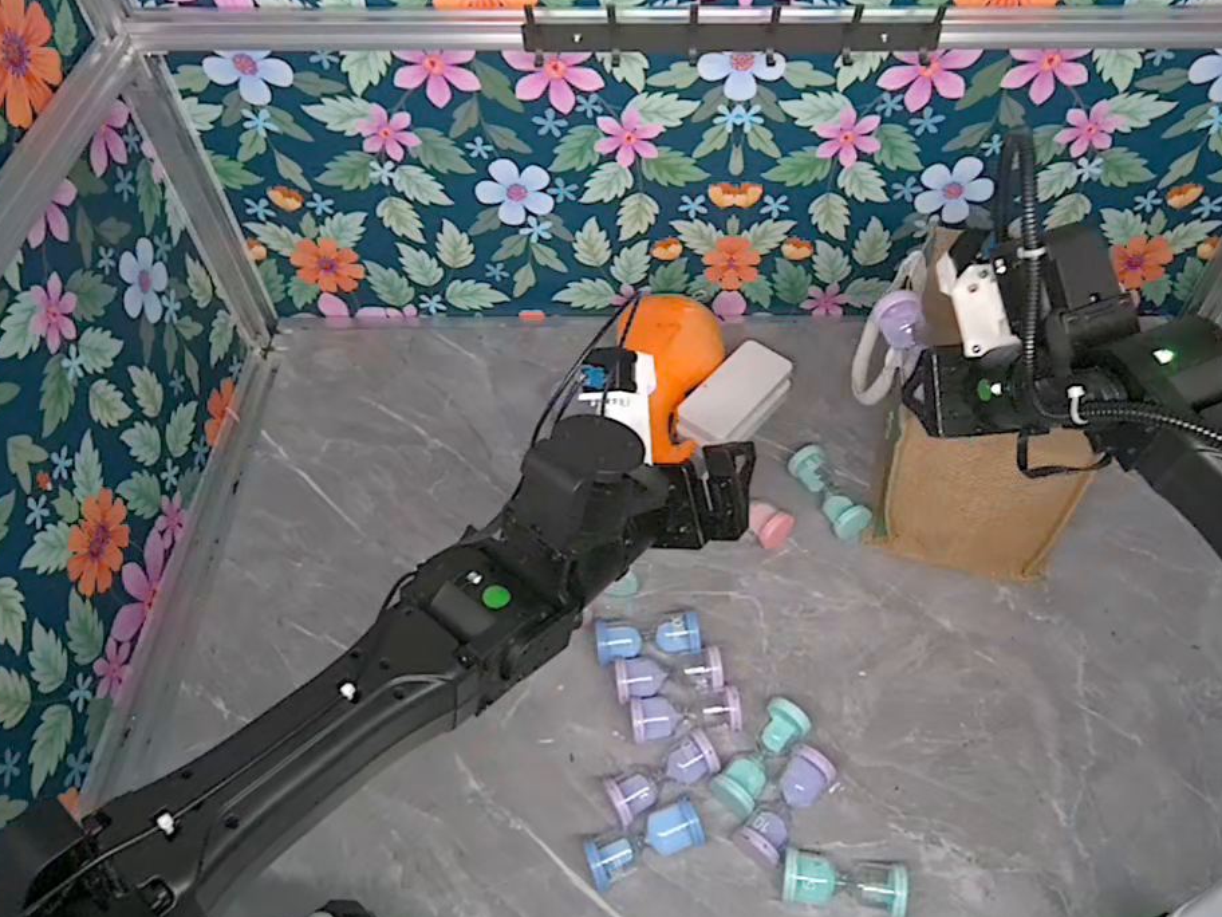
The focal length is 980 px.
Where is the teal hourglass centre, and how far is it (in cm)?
(787, 721), 88.3 cm
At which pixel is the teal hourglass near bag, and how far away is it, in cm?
(807, 461), 105.0 cm
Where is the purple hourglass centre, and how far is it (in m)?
(631, 794), 0.832 m
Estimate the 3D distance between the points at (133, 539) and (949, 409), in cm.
82.8
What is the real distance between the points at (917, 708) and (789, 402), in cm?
37.9
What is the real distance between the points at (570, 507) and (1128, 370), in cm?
31.3
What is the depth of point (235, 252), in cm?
115.7
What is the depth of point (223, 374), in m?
1.206
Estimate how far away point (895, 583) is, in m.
1.003
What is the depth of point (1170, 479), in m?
0.523
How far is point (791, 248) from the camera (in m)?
1.188
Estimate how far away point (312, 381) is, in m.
1.186
